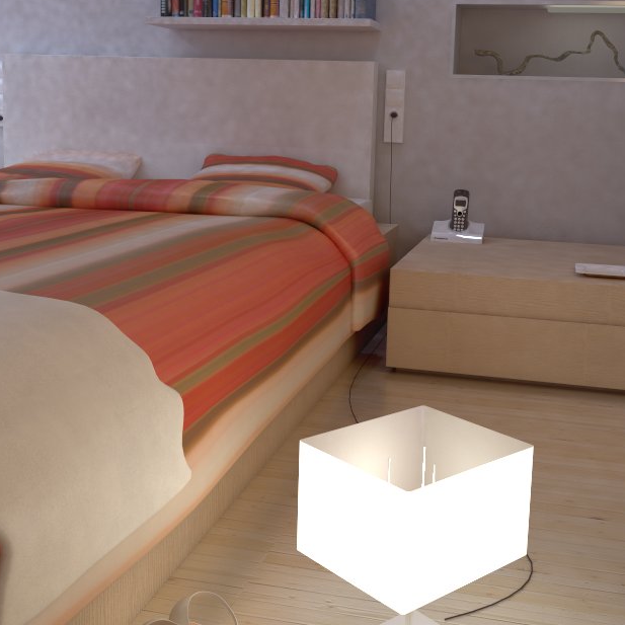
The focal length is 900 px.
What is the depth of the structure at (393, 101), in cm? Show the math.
Endpoints: (396, 70), (392, 142)
Physical span ≈ 29.0 cm
Span in pixels = √((396 − 392)² + (142 − 70)²) = 72 px
Distance = focal length × physical span ÷ span in pixels = 900 × 29.0 ÷ 72 = 362.5 cm
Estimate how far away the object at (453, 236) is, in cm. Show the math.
Endpoints: (432, 229), (483, 233)
Physical span ≈ 19.5 cm
Span in pixels = √((483 − 432)² + (233 − 229)²) = 51 px
Distance = focal length × physical span ÷ span in pixels = 900 × 19.5 ÷ 51 = 344.1 cm
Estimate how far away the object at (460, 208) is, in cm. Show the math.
Endpoints: (463, 189), (458, 232)
Physical span ≈ 16.4 cm
Span in pixels = √((463 − 458)² + (232 − 189)²) = 43 px
Distance = focal length × physical span ÷ span in pixels = 900 × 16.4 ÷ 43 = 343.3 cm
